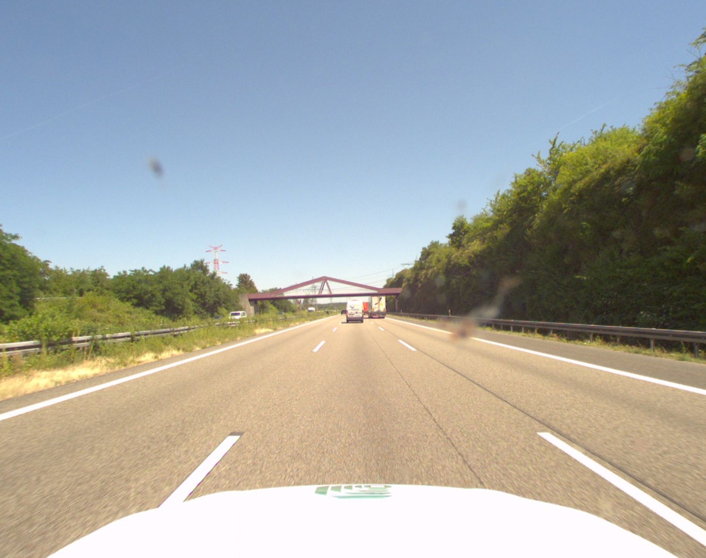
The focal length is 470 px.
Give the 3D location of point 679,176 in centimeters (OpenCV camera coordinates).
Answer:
(1336, -406, 1979)

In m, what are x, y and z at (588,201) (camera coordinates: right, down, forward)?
(12.95, -4.16, 26.55)

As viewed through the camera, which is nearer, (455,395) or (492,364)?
(455,395)

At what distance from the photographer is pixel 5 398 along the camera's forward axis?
844 cm

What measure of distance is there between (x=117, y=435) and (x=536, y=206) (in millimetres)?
36700

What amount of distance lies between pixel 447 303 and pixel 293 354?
47416 millimetres

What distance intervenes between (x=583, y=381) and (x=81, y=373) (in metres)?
11.6

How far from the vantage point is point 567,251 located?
29.4 m

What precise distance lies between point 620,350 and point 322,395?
12.2 metres

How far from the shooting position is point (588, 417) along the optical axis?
641cm

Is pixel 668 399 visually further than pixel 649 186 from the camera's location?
No

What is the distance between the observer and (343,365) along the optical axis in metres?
12.7

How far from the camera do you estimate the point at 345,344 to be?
67.4 ft

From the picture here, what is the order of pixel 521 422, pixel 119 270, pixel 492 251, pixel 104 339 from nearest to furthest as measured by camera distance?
pixel 521 422
pixel 104 339
pixel 492 251
pixel 119 270

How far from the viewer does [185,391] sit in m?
8.82

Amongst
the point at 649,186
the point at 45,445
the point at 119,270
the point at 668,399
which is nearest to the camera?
the point at 45,445

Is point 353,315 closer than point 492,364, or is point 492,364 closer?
point 492,364

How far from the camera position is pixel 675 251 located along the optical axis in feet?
60.5

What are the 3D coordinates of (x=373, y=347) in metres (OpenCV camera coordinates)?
(0.80, 2.75, 18.84)

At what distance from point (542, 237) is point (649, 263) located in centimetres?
1320

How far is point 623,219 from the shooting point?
2308 centimetres

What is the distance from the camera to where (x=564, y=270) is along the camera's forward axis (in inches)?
1141

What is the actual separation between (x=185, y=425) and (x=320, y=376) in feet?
15.7
